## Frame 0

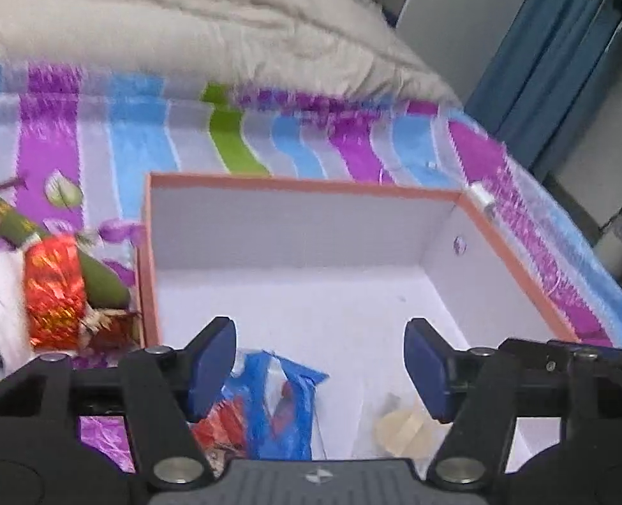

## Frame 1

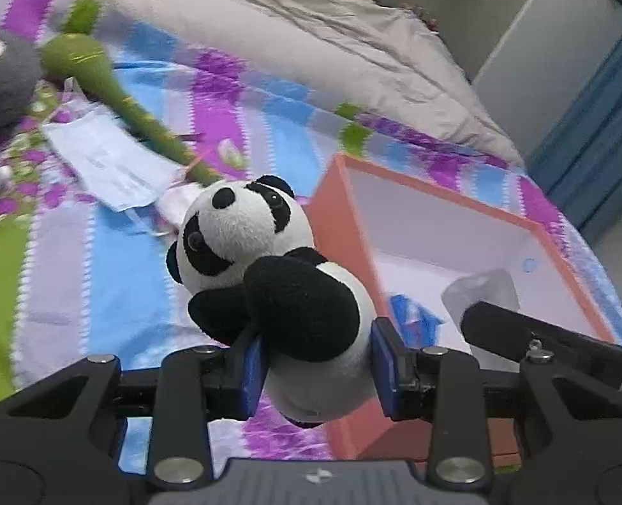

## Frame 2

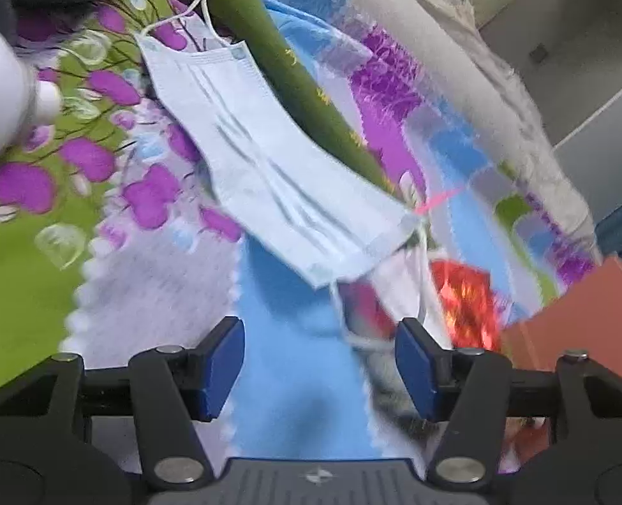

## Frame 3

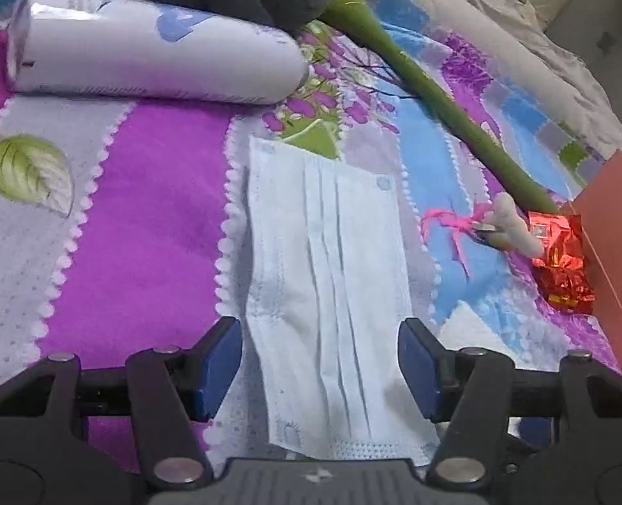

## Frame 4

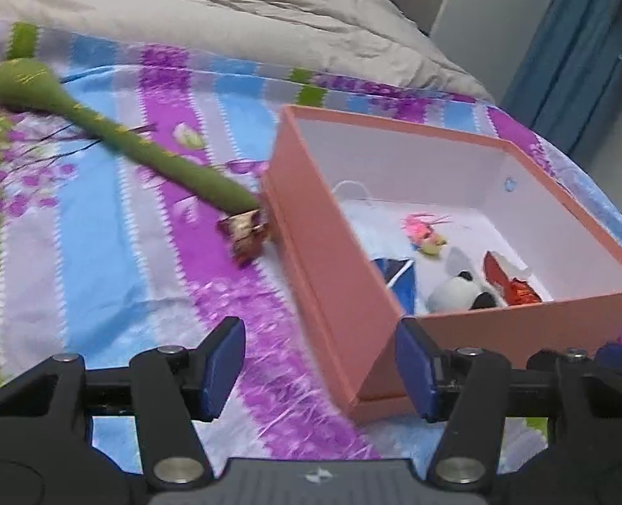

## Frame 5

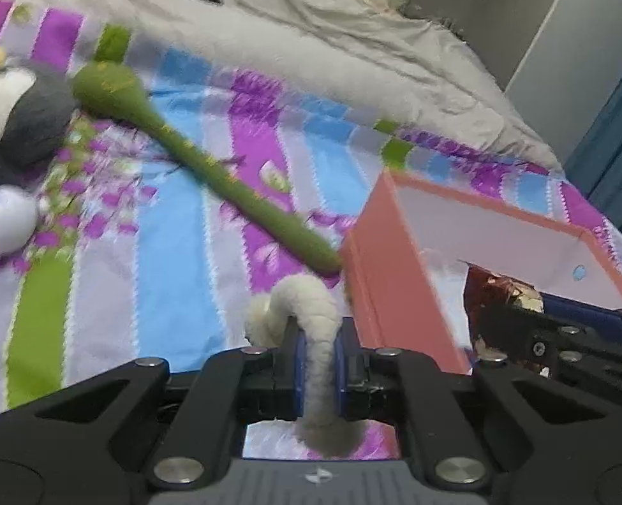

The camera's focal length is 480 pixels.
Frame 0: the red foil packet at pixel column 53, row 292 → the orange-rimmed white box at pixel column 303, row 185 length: 0.246 m
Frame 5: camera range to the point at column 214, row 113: 0.670 m
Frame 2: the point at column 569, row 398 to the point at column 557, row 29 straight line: 2.354 m
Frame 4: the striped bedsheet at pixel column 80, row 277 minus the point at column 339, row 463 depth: 0.328 m
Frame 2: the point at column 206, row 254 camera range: 0.188 m
